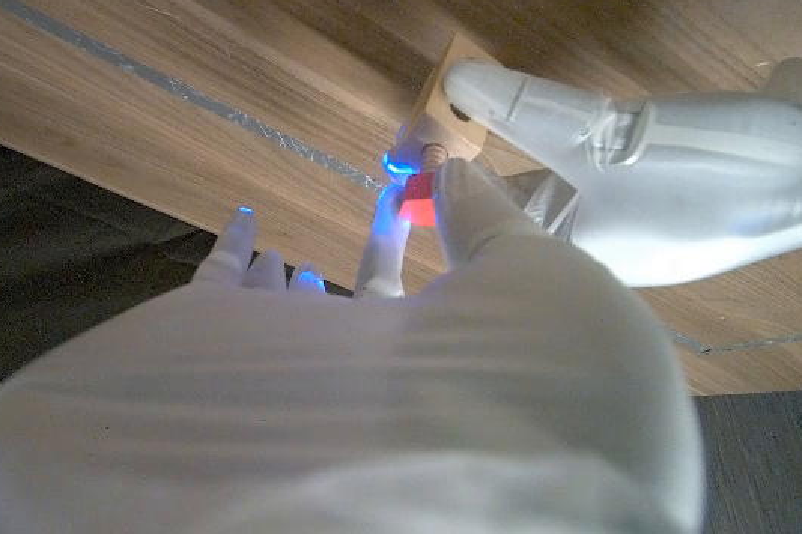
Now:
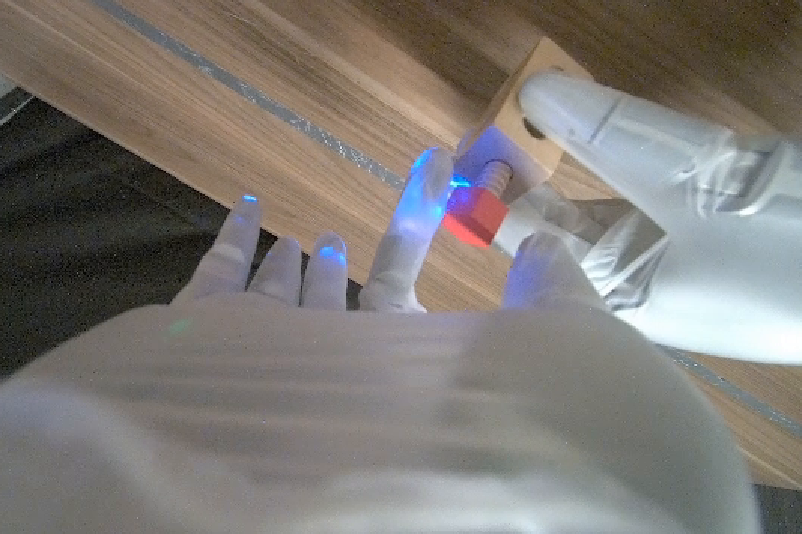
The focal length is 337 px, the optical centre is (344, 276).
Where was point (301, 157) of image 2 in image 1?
[241, 152]
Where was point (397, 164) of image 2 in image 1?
[339, 149]
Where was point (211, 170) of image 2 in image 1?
[145, 176]
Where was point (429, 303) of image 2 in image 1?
hidden
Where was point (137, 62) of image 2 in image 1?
[48, 64]
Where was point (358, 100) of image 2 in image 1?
[293, 88]
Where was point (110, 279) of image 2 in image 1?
[42, 305]
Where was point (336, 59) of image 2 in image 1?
[266, 49]
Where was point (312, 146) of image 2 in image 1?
[251, 140]
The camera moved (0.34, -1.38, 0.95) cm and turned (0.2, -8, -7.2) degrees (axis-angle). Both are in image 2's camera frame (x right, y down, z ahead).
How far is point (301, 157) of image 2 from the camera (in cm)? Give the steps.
Same point in image 1: (241, 152)
Lens distortion: small, but non-square pixels can throw off triangulation
Estimated depth ≈ 38.4 cm
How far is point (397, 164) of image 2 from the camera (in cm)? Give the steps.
Same point in image 1: (339, 149)
Lens distortion: small, but non-square pixels can throw off triangulation
Estimated depth ≈ 33.5 cm
